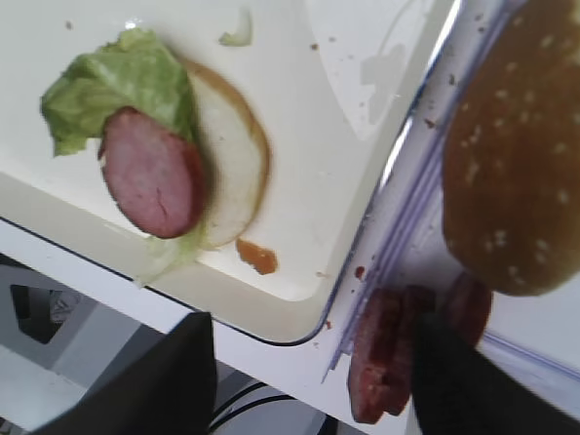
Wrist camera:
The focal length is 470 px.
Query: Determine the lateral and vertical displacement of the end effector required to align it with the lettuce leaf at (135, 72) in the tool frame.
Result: 0.070 metres left; 0.059 metres up
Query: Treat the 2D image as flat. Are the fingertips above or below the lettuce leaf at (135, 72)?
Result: below
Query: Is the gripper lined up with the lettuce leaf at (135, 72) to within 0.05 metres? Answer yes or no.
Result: no
